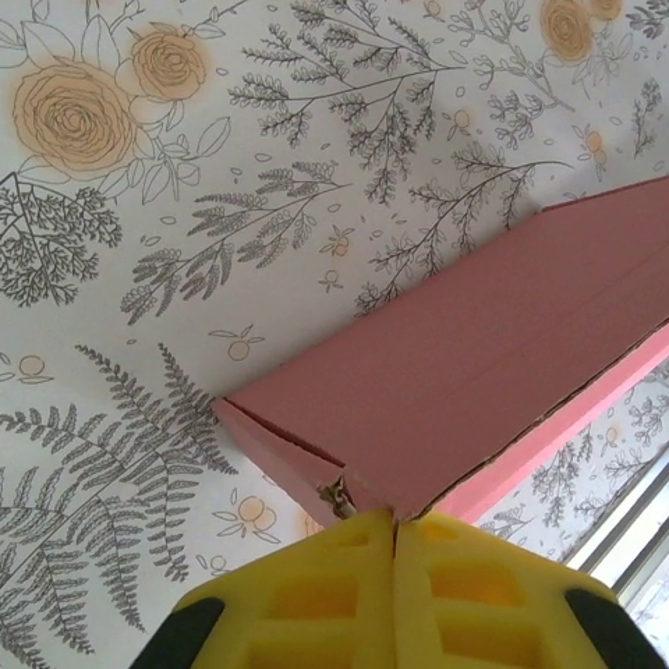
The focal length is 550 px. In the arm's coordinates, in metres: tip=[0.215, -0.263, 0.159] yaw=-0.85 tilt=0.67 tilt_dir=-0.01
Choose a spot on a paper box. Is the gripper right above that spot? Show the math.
Paper box: at (436, 400)
Spot straight below the gripper: (338, 499)
Error right in the image ≈ 0.026 m
Error up in the image ≈ 0.019 m
Image right, in the arm's axes = (cos(yaw), sin(yaw)) = (cos(-0.85), sin(-0.85)) = (0.660, -0.751)
Image up, in the arm's axes = (-sin(yaw), cos(yaw)) = (0.751, 0.660)
Move = error right × image right + error up × image up = 0.026 × (0.660, -0.751) + 0.019 × (0.751, 0.660) = (0.031, -0.007) m
New position = tip + move = (0.215, -0.263) + (0.031, -0.007) = (0.246, -0.270) m
Distance to move = √(0.031² + (-0.007)²) = 0.032 m
Lined up (within 0.02 m)? 0.032 ≥ 0.02, so no
